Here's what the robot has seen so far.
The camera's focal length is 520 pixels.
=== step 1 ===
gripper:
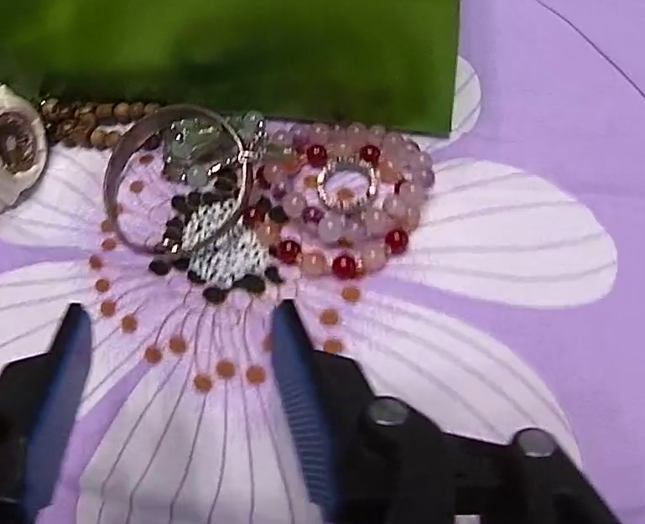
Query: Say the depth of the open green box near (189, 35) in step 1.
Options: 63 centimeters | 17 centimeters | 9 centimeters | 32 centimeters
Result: 17 centimeters
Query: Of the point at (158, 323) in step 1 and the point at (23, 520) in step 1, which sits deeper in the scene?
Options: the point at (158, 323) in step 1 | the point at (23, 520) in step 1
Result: the point at (158, 323) in step 1
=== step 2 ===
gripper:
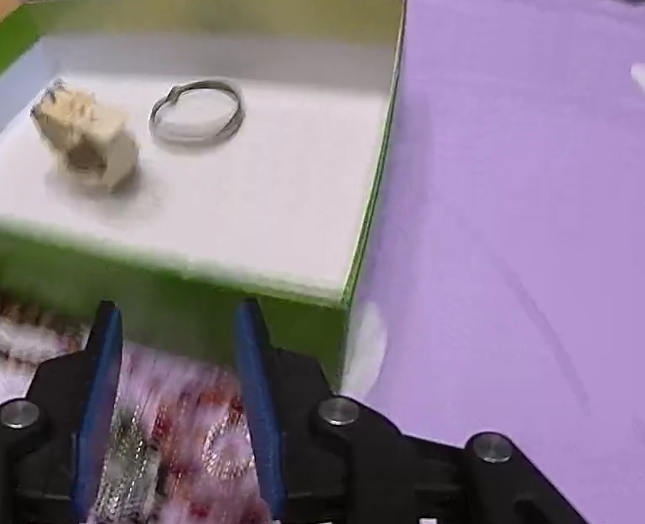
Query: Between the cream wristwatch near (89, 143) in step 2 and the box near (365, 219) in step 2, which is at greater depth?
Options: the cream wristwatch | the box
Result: the cream wristwatch
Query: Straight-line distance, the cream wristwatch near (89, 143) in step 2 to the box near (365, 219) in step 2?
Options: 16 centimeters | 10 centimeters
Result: 16 centimeters
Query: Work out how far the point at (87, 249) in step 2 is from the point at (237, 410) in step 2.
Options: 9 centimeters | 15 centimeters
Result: 9 centimeters
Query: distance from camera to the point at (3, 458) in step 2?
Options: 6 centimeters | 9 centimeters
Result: 6 centimeters
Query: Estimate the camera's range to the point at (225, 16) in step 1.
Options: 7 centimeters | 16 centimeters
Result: 16 centimeters
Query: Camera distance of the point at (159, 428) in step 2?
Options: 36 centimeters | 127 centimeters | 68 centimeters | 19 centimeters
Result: 19 centimeters
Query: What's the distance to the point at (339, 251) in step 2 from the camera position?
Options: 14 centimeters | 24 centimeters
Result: 24 centimeters
